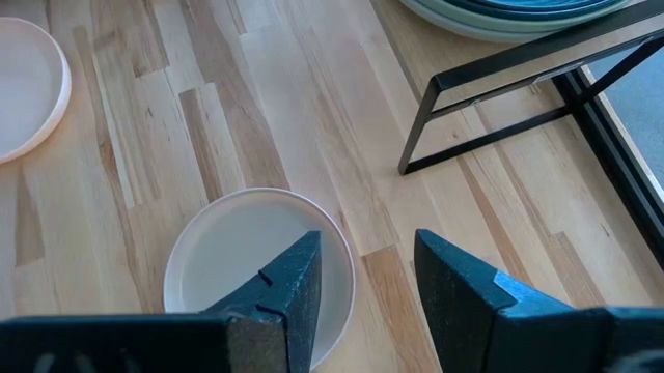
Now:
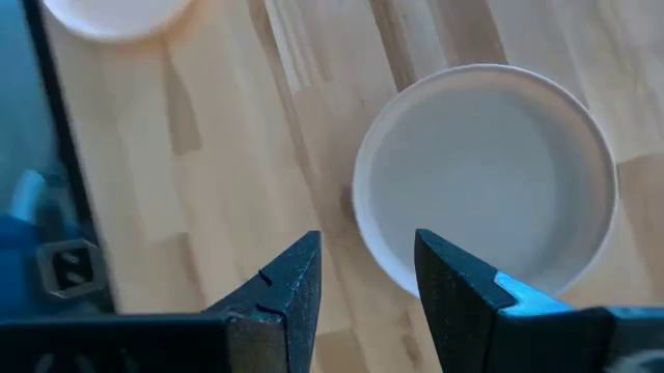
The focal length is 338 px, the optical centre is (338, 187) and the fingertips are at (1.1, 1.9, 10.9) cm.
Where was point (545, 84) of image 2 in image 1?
[309, 203]
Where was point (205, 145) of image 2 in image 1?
[48, 253]
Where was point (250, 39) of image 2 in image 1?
[97, 167]
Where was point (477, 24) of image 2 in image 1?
[268, 159]
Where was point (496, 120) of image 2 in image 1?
[279, 229]
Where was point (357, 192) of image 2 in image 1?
[168, 290]
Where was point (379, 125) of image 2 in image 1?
[190, 233]
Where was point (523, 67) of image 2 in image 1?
[295, 192]
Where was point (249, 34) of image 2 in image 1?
[96, 163]
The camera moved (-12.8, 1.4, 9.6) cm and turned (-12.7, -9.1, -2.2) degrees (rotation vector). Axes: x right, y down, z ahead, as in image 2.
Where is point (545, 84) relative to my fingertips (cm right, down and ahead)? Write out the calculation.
In image 1: (309, 203)
Lens distortion: small
With the camera's turn undone = (309, 203) rotated by (12.7, 9.1, 2.2) degrees = (364, 127)
Disparity in x = 364 − 545 = -181 px
Pixels from centre = 364 − 338 = 26 px
Depth = (focal length × move right − pixels from centre × move ahead) ÷ disparity = (338 × (-12.8) − 26 × 9.6) ÷ (-181) = (-4326.4 − 249.6) ÷ (-181) = -4576 ÷ (-181) = 25.3 cm
Right of the camera ≈ 15.7 cm
Down from the camera ≈ -7.8 cm
Offset = (right, down, depth) − fingertips = (15.7, -7.8, 25.3) − (1.1, 1.9, 10.9) = (14.6, -9.7, 14.4) cm
Between the fingers? no
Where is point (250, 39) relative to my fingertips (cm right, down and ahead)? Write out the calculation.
In image 1: (97, 167)
Lens distortion: small
With the camera's turn undone = (97, 167) rotated by (12.7, 9.1, 2.2) degrees = (165, 87)
Disparity in x = 165 − 250 = -85 px
Pixels from centre = 165 − 338 = -173 px
Depth = (focal length × move right − pixels from centre × move ahead) ÷ disparity = (338 × (-12.8) − (-173) × 9.6) ÷ (-85) = (-4326.4 − (-1660.8)) ÷ (-85) = -2665.6 ÷ (-85) = 31.4 cm
Right of the camera = (x − centre x) × depth ÷ focal length = (250 − 338) × 31.4 ÷ 338 = -8.2 cm
Down from the camera = (y − centre y) × depth ÷ focal length = (39 − 187) × 31.4 ÷ 338 = -13.7 cm
Offset = (right, down, depth) − fingertips = (-8.2, -13.7, 31.4) − (1.1, 1.9, 10.9) = (-9.3, -15.6, 20.5) cm
Between the fingers? no
